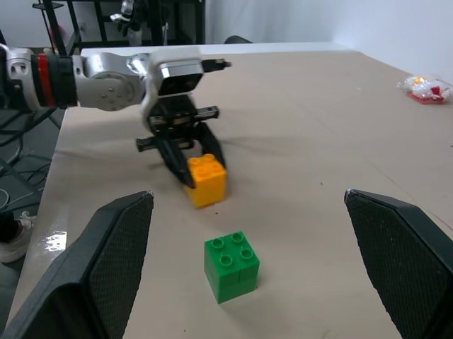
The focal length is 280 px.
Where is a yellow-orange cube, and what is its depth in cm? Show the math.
Position in the image: (208, 172)
Edge pixels: (205, 154), (205, 205)
Size in pixels = 205 - 154 = 51 px
Physical size ≈ 5.3 cm
Depth = focal length * physical size / size in pixels = 280 * 5.3 / 51 = 29.1 cm
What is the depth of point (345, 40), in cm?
86.7
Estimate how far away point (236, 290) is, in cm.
20.5
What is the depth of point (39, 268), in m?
0.224
